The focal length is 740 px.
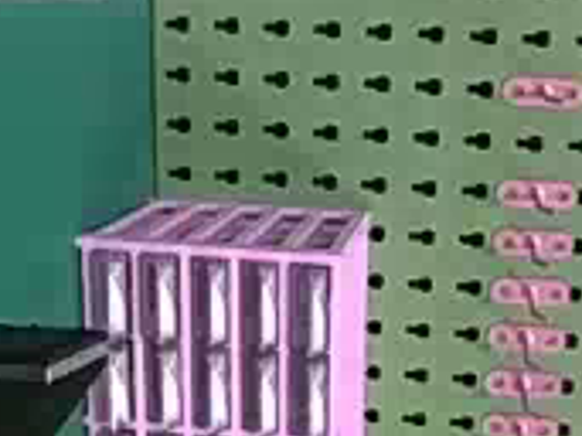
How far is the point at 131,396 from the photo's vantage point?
666mm

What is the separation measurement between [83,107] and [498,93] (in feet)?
1.198

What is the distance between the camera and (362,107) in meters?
0.706

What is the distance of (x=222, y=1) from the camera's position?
0.714 meters

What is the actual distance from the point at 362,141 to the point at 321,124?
0.142 feet

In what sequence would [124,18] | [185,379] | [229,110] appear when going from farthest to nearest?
[229,110], [124,18], [185,379]

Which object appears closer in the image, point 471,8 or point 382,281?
point 471,8

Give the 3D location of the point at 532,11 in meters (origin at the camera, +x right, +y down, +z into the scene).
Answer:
(0.224, -0.191, 0.643)

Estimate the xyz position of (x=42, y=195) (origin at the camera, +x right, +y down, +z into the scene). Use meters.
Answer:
(-0.182, -0.018, 0.591)

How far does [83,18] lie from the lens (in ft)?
2.037

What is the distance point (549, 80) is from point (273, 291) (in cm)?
31.8

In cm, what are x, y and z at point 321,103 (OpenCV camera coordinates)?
(3.2, -11.1, 71.6)

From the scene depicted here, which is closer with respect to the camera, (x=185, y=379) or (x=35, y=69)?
(x=35, y=69)

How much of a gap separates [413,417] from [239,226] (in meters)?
0.293

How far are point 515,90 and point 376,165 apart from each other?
153mm

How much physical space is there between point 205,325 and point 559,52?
398mm

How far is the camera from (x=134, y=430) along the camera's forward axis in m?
0.673

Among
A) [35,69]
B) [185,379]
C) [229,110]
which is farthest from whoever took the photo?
[229,110]

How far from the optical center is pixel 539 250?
27.39 inches

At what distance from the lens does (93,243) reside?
639 mm

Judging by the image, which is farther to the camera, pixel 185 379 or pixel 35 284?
pixel 185 379

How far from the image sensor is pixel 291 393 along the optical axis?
0.644 metres

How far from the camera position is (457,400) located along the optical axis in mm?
758
